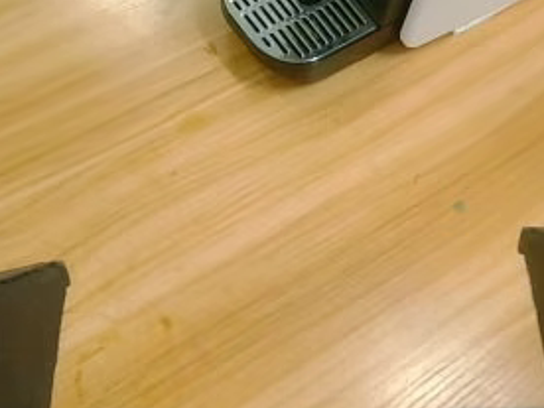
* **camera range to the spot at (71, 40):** 387mm
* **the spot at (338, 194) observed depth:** 356mm
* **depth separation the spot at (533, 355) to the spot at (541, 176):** 57mm
